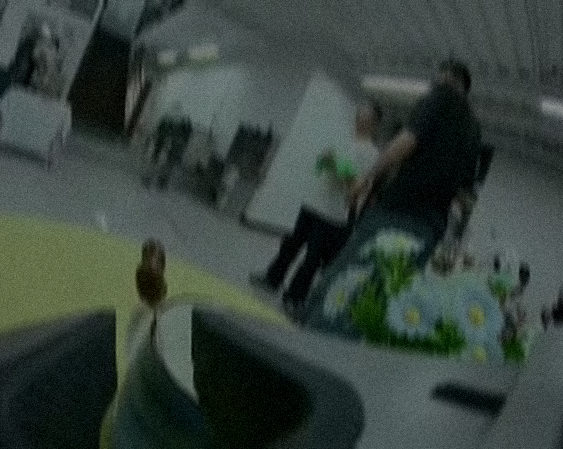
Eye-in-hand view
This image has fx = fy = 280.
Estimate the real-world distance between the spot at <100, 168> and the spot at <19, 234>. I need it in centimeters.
352 centimeters
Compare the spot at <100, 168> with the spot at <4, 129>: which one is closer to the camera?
the spot at <4, 129>
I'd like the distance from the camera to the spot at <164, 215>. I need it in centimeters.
277 centimeters
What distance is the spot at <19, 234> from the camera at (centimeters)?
22 centimeters
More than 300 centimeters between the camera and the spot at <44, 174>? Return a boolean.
false
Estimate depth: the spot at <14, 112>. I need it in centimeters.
160 centimeters
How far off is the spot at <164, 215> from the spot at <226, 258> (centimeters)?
81 centimeters
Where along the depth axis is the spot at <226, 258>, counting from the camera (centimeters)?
268 centimeters
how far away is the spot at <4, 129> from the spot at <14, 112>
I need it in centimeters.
19 centimeters
